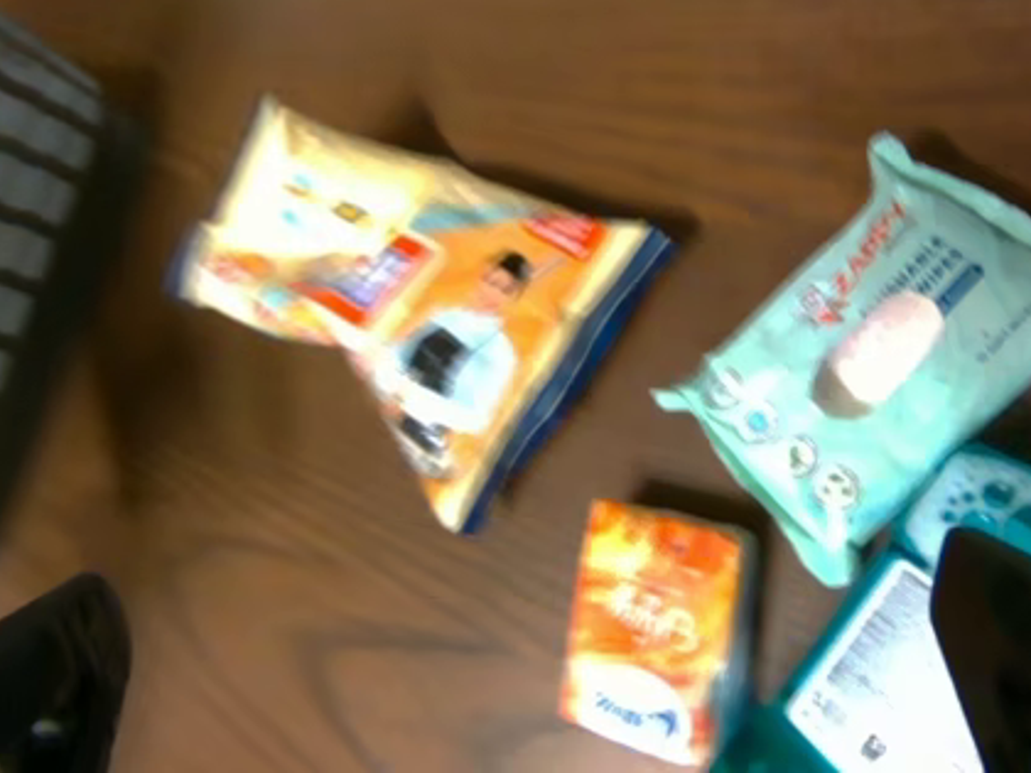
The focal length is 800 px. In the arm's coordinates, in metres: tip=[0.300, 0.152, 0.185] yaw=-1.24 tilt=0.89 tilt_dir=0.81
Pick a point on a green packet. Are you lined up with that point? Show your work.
Green packet: at (924, 317)
Where the gripper would land if it went straight down: (810, 610)
Error right in the image: about 0.047 m
Error up in the image: about 0.080 m
Image right, in the arm's axes = (cos(yaw), sin(yaw)) = (cos(-1.24), sin(-1.24)) = (0.325, -0.946)
Image up, in the arm's axes = (-sin(yaw), cos(yaw)) = (0.946, 0.325)
Move = error right * image right + error up * image up = 0.047 * (0.325, -0.946) + 0.080 * (0.946, 0.325) = (0.091, -0.018) m
Target = tip + move = (0.300, 0.152) + (0.091, -0.018) = (0.391, 0.134) m
Distance to move = sqrt(0.091^2 + (-0.018)^2) = 0.093 m
Lined up (within 0.02 m)? 0.093 >= 0.02, so no
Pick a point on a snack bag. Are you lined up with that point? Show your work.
Snack bag: at (369, 253)
Where the gripper would land if it went straight down: (810, 610)
Error right in the image: about -0.145 m
Error up in the image: about 0.134 m
Image right, in the arm's axes = (cos(yaw), sin(yaw)) = (cos(-1.24), sin(-1.24)) = (0.325, -0.946)
Image up, in the arm's axes = (-sin(yaw), cos(yaw)) = (0.946, 0.325)
Move = error right * image right + error up * image up = -0.145 * (0.325, -0.946) + 0.134 * (0.946, 0.325) = (0.080, 0.181) m
Target = tip + move = (0.300, 0.152) + (0.080, 0.181) = (0.380, 0.333) m
Distance to move = sqrt(0.080^2 + 0.181^2) = 0.198 m
Lined up (within 0.02 m)? 0.198 >= 0.02, so no
